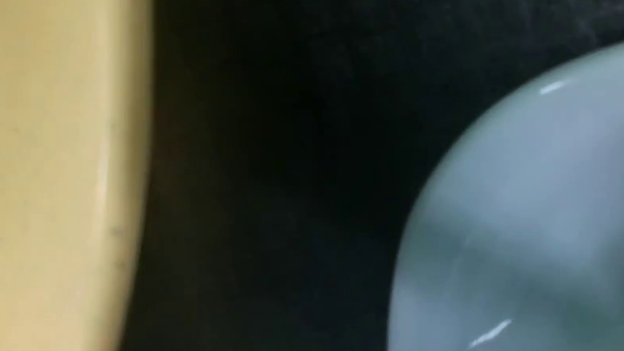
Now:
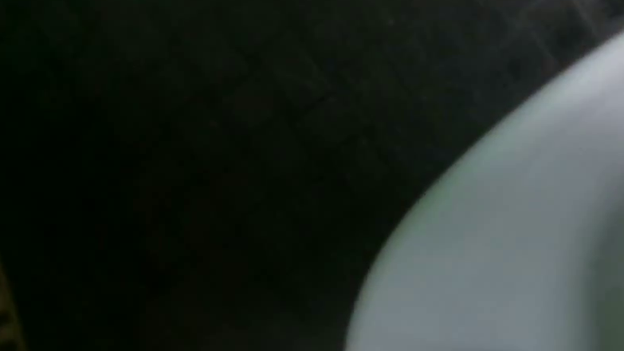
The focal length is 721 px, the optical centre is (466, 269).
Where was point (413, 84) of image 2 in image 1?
out of view
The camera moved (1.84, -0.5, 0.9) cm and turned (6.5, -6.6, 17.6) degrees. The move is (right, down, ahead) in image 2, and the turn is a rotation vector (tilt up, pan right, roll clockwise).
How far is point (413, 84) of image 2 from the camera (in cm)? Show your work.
Match in image 1: out of view, so can't triangulate
Depth ≈ 13.0 cm
